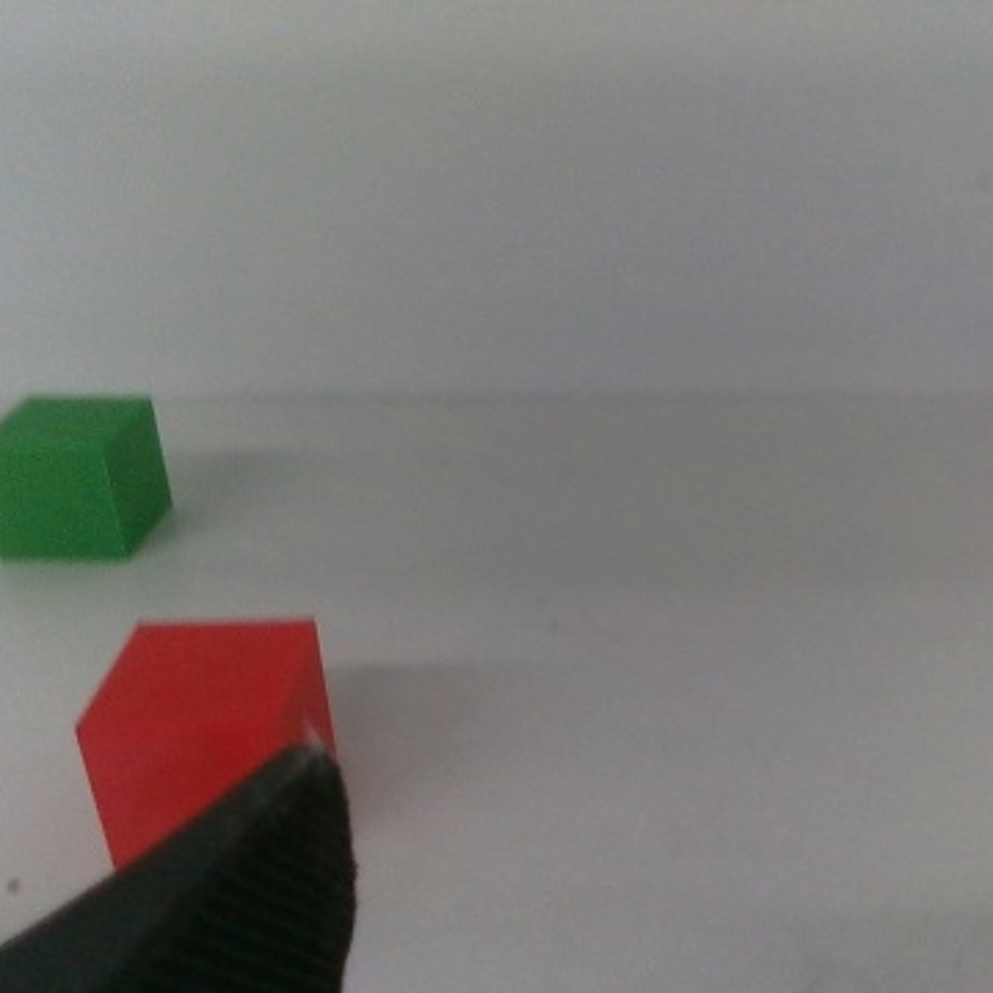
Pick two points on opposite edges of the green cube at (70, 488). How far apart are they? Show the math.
Physical size: about 6.6 cm
Endpoints: (70, 398), (70, 558)
Apparent size = 558 - 398 = 160 px
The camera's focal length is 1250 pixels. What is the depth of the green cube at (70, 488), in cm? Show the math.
Depth = focal length * physical size / apparent size = 1250 * 6.6 / 160 = 51.6 cm
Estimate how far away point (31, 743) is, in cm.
38.2
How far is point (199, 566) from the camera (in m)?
0.474
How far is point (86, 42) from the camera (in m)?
0.568
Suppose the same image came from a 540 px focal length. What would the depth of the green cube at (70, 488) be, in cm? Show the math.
Depth = focal length * physical size / apparent size = 540 * 6.6 / 160 = 22.3 cm
